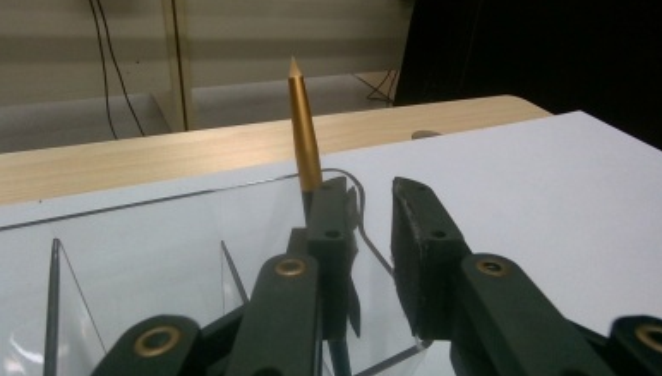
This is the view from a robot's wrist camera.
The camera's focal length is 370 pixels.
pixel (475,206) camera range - 12 inches
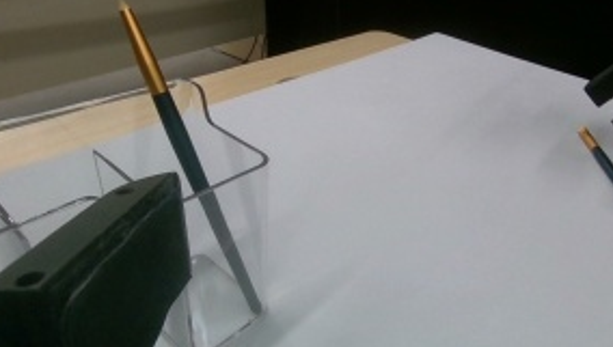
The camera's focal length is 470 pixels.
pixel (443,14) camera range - 50 inches
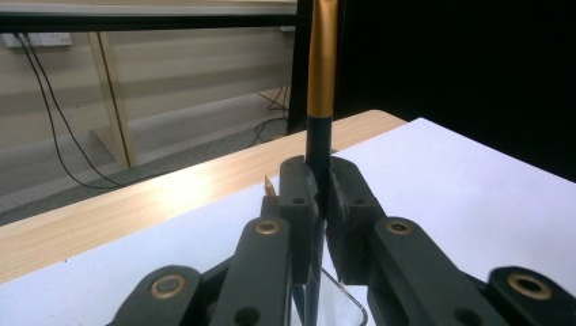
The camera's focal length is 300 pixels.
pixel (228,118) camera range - 76 inches
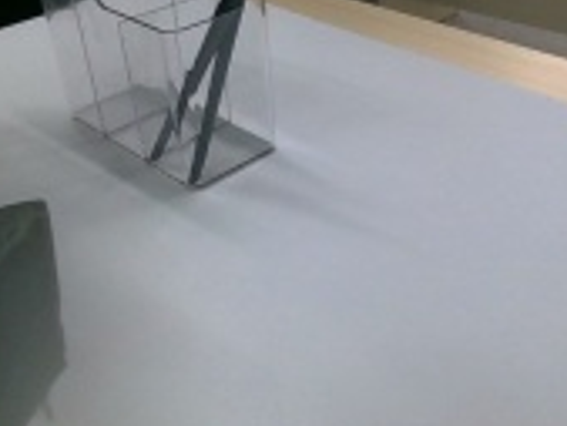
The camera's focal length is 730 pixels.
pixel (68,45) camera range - 16 inches
